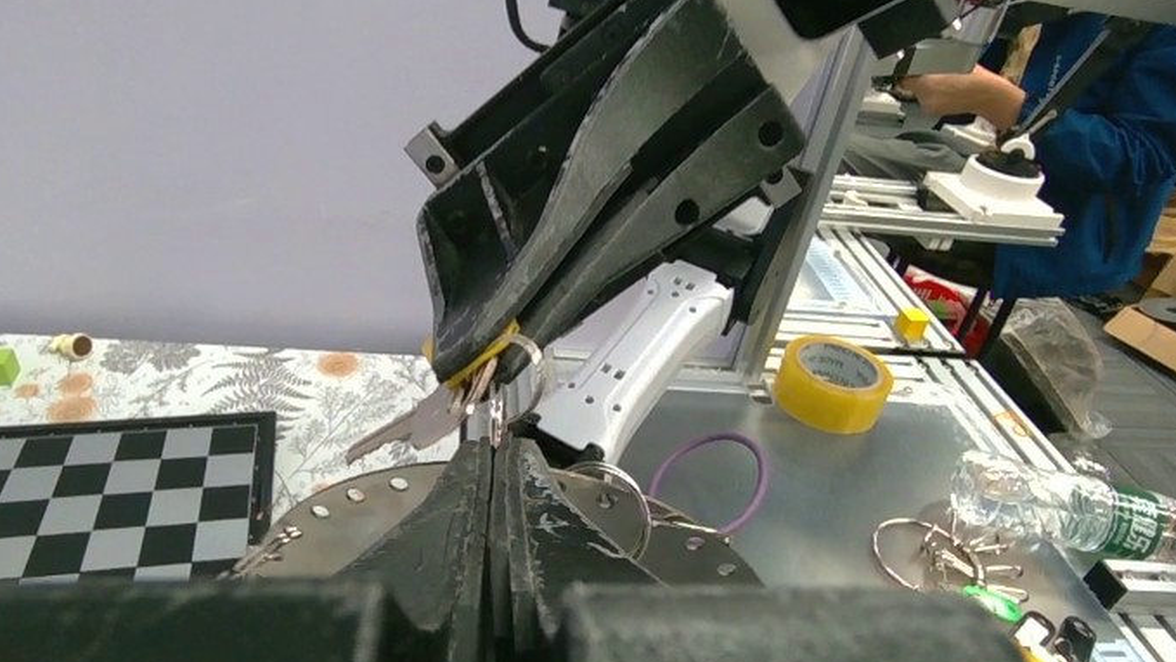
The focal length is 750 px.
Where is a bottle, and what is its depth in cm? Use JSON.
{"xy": [1093, 517], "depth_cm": 60.4}
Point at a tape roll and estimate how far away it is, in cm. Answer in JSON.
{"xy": [832, 380], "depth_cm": 74.4}
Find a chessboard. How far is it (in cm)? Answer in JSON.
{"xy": [37, 505], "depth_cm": 54.0}
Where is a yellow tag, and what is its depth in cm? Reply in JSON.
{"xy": [501, 343], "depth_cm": 16.3}
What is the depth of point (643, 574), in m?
0.079
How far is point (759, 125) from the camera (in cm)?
20.2
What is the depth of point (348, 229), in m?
0.717
